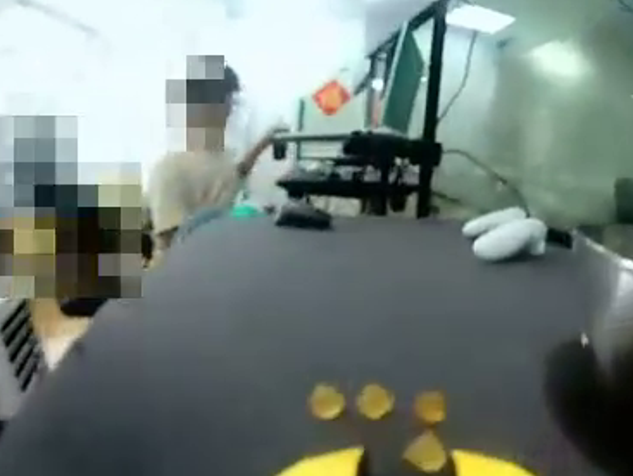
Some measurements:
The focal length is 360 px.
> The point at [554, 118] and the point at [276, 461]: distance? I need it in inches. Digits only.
34.9
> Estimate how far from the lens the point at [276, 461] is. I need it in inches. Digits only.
5.0
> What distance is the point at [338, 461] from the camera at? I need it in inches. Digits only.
3.8
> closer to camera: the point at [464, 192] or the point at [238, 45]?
point at [464, 192]
